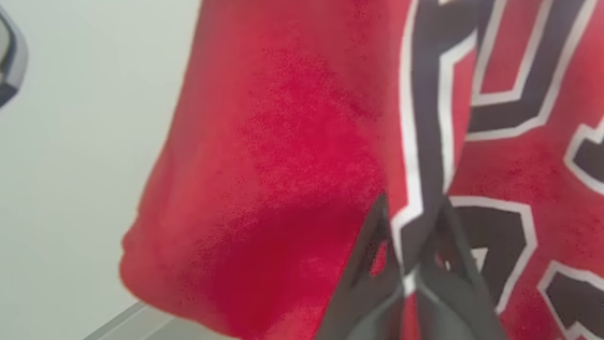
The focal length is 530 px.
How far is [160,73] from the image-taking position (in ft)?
2.513

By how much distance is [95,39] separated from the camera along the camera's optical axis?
70.6cm

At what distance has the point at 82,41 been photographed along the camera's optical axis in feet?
2.289

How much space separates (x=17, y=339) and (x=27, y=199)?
0.627ft

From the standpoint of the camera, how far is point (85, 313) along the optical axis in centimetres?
80.1

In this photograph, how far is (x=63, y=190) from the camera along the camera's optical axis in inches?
29.05

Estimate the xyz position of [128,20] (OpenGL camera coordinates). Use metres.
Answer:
(-0.218, 0.192, -0.722)

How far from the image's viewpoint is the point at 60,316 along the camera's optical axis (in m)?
0.784

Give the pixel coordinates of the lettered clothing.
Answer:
(300, 51)

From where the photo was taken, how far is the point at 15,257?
0.729 m

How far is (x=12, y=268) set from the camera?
28.79 inches

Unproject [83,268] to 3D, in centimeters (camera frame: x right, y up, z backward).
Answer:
(-29.1, -13.2, -78.2)
